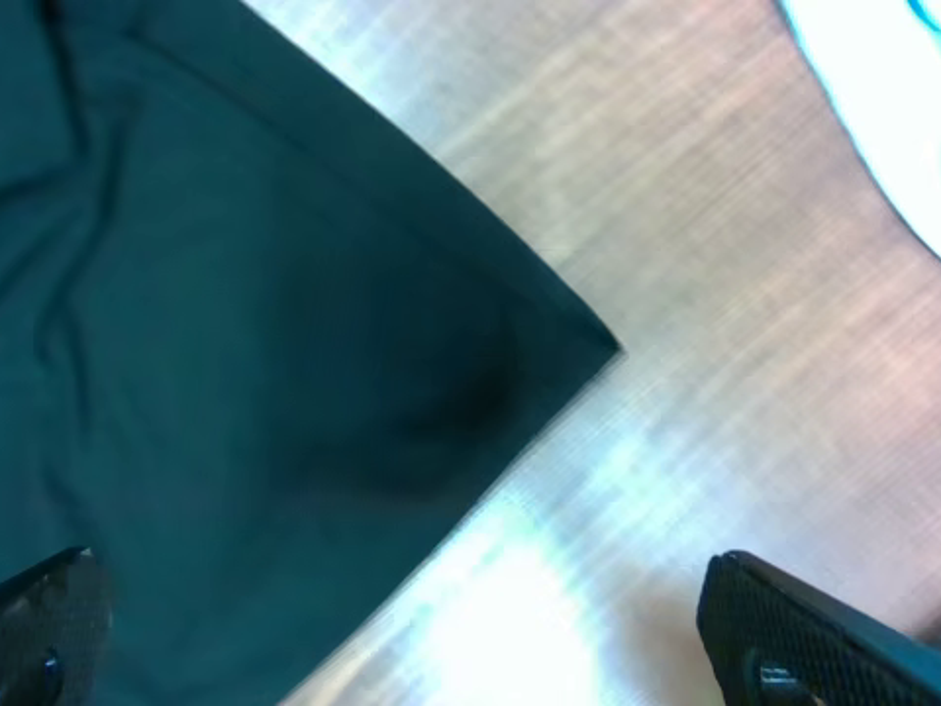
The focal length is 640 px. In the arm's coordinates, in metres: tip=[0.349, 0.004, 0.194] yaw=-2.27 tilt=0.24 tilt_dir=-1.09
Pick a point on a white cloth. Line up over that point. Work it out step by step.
White cloth: pixel (934, 100)
Going straight down, the gripper lands at: (365, 337)
Offset right in the picture ≈ 0.253 m
Offset up in the picture ≈ 0.106 m
Picture right, in the arm's axes = (cos(yaw), sin(yaw)) = (cos(-2.27), sin(-2.27)) = (-0.644, -0.765)
Picture up, in the arm's axes = (-sin(yaw), cos(yaw)) = (0.765, -0.644)
Move = offset right × picture right + offset up × picture up = 0.253 × (-0.644, -0.765) + 0.106 × (0.765, -0.644) = (-0.082, -0.262) m
New position = tip + move = (0.349, 0.004) + (-0.082, -0.262) = (0.267, -0.258) m
Length of the move = √((-0.082)² + (-0.262)²) = 0.275 m
Lined up already (within 0.02 m)? 0.275 ≥ 0.02, so no
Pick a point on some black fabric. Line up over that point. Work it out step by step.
Black fabric: pixel (181, 342)
Going straight down, the gripper lands at: (365, 337)
Offset right in the picture ≈ -0.082 m
Offset up in the picture ≈ -0.001 m
Picture right, in the arm's axes = (cos(yaw), sin(yaw)) = (cos(-2.27), sin(-2.27)) = (-0.644, -0.765)
Picture up, in the arm's axes = (-sin(yaw), cos(yaw)) = (0.765, -0.644)
Move = offset right × picture right + offset up × picture up = -0.082 × (-0.644, -0.765) + (-0.001) × (0.765, -0.644) = (0.052, 0.063) m
New position = tip + move = (0.349, 0.004) + (0.052, 0.063) = (0.401, 0.067) m
Length of the move = √(0.052² + 0.063²) = 0.082 m
Lined up already (within 0.02 m)? 0.082 ≥ 0.02, so no
